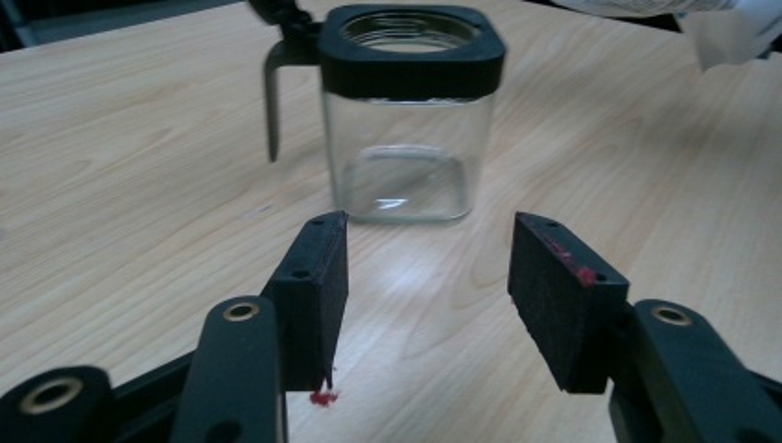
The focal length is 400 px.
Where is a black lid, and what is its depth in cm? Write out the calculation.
Pixel: (454, 71)
Edge pixels: (319, 52), (504, 52)
Span in pixels = 504 - 319 = 185 px
Actual span ~ 6.8 cm
Distance from the camera = focal length * actual span / span in pixels = 400 * 6.8 / 185 = 14.7 cm
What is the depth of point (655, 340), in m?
0.059
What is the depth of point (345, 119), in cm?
16.3
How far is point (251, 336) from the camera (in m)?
0.062
